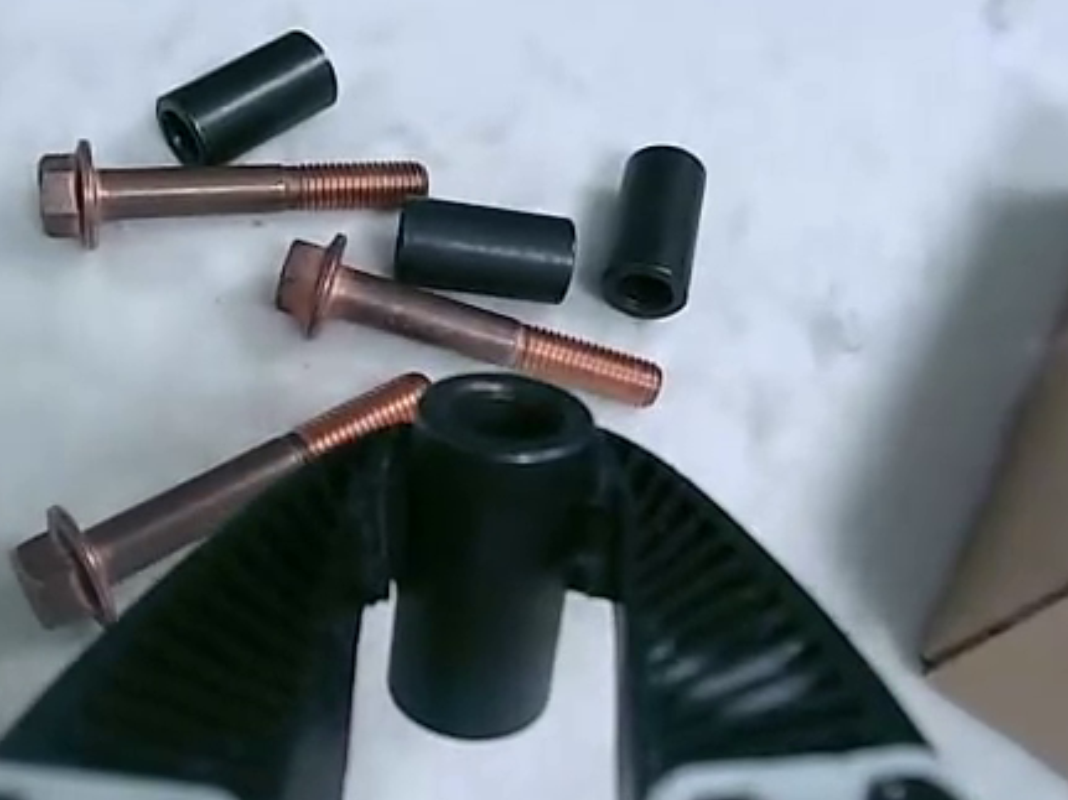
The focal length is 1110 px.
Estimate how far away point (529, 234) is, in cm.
21.4
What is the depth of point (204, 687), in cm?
9.0
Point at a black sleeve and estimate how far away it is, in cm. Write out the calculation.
Position in the image: (481, 551)
Endpoints: (478, 738), (523, 380)
Size in the image = sqrt((523 - 478)^2 + (738 - 380)^2) = 361 px
Physical size ≈ 4.3 cm
Distance from the camera = focal length * physical size / size in the image = 1110 * 4.3 / 361 = 13.2 cm
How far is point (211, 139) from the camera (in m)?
0.215
